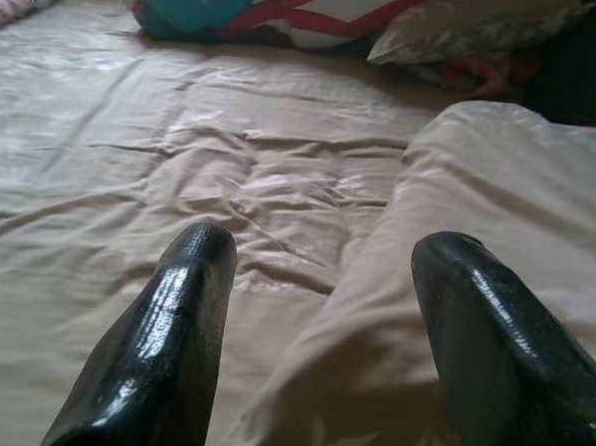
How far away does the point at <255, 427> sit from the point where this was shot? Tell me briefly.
The camera depth at the point at <255, 427> is 285 mm.

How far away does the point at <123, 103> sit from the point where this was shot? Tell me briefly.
The camera depth at the point at <123, 103> is 753 mm.

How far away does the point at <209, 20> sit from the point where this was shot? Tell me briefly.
The camera depth at the point at <209, 20> is 975 mm.

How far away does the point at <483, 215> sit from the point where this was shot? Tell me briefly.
The camera depth at the point at <483, 215> is 426 mm.

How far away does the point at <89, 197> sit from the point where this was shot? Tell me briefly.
The camera depth at the point at <89, 197> is 540 mm.

